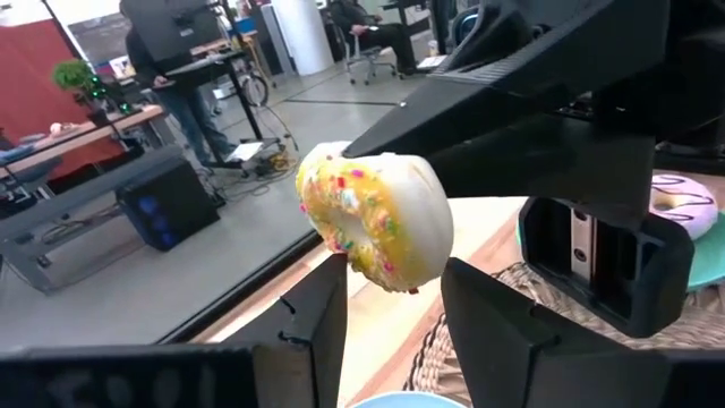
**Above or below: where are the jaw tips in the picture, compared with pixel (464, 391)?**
above

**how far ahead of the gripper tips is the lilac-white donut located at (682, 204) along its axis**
26.8cm

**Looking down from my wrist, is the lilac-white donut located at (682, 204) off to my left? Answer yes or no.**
no

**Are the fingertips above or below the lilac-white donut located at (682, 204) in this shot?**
below

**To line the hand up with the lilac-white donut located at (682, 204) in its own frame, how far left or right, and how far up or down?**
32.6cm to the right; 7.3cm down

